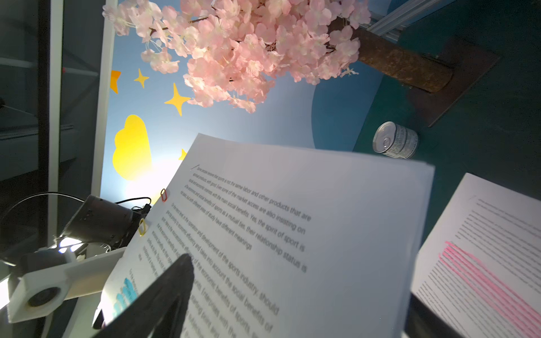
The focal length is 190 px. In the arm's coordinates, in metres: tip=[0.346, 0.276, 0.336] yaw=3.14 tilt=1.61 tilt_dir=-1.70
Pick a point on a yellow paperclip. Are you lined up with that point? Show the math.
Yellow paperclip: at (142, 227)
Spot straight below the gripper: right of the image
Error right in the image ≈ -0.094 m
Error up in the image ≈ 0.092 m
Image right, in the arm's axes = (cos(yaw), sin(yaw)) = (cos(3.14), sin(3.14)) = (-1.000, 0.002)
Image up, in the arm's axes = (-sin(yaw), cos(yaw)) = (-0.002, -1.000)
Move = error right × image right + error up × image up = -0.094 × (-1.000, 0.002) + 0.092 × (-0.002, -1.000) = (0.094, -0.092) m
Target = tip + move = (0.346, 0.276) + (0.094, -0.092) = (0.440, 0.184) m
Distance to move = √(0.094² + (-0.092)²) = 0.132 m
Lined up (within 0.02 m)? 0.132 ≥ 0.02, so no
